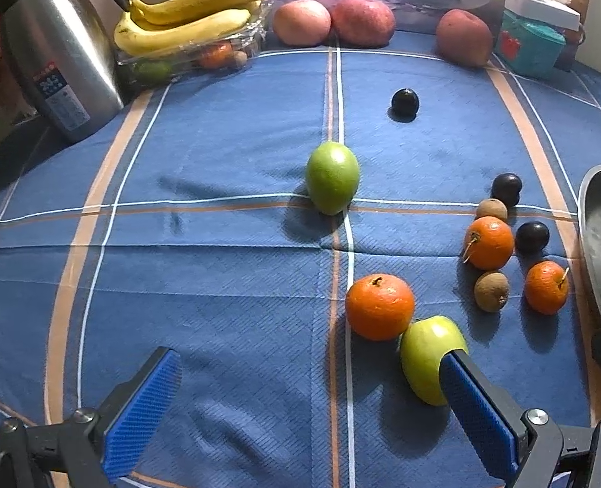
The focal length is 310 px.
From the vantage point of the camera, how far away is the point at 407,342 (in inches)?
6.03

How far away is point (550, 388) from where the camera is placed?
0.15 metres

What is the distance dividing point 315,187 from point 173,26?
30.4 centimetres

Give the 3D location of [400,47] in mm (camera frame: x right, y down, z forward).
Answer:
(126, -255, 325)

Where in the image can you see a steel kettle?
(54, 54)

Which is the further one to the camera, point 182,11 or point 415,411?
point 182,11

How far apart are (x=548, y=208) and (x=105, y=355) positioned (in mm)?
379

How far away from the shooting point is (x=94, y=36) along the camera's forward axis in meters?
0.24

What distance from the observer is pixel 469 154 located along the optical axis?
0.777ft

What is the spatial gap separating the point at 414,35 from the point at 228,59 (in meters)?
0.26

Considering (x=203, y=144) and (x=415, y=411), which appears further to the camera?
(x=203, y=144)

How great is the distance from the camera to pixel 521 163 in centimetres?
23.1

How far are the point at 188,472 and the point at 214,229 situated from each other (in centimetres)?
17.0

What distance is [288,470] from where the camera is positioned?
0.473 ft

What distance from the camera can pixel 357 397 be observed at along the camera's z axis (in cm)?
16.3

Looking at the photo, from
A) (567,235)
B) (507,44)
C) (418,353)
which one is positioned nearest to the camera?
(418,353)

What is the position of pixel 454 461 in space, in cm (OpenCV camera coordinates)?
(9.3, 13.1, 13.6)

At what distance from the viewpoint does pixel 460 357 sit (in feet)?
0.31
